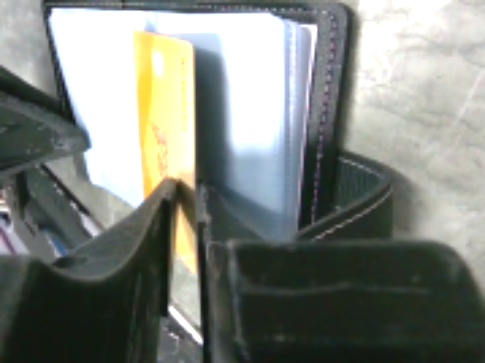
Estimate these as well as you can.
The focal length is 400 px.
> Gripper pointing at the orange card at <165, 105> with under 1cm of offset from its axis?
No
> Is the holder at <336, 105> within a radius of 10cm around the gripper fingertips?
Yes
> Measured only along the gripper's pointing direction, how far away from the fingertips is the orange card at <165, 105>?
Around 2.4cm
